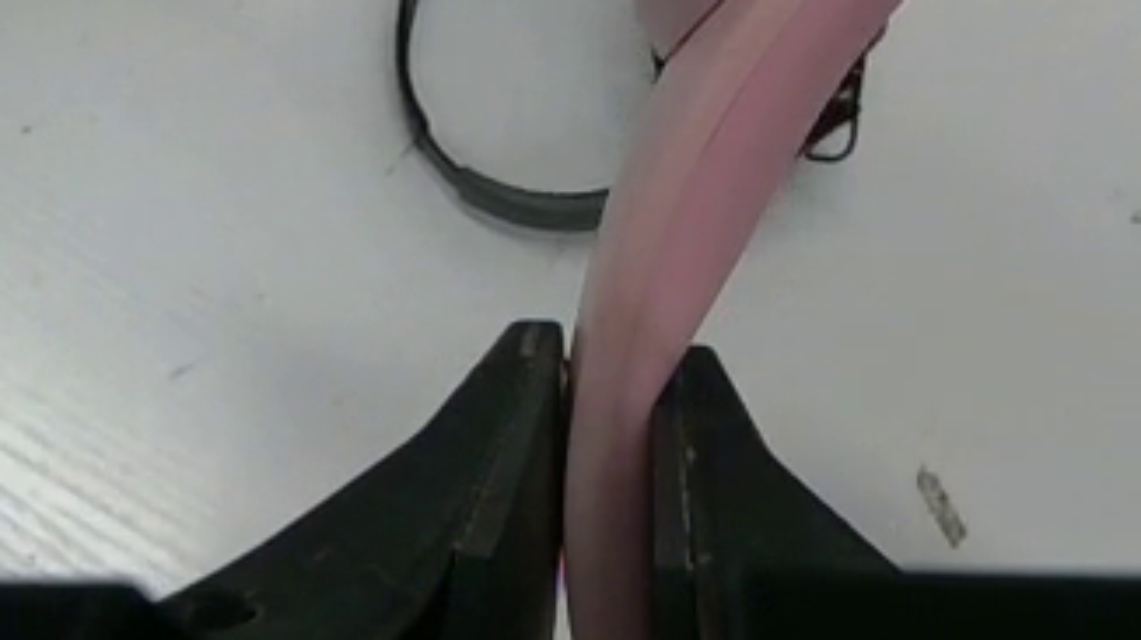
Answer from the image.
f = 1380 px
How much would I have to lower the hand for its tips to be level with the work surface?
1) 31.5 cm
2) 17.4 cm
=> 1) 31.5 cm
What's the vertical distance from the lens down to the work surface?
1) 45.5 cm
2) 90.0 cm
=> 1) 45.5 cm
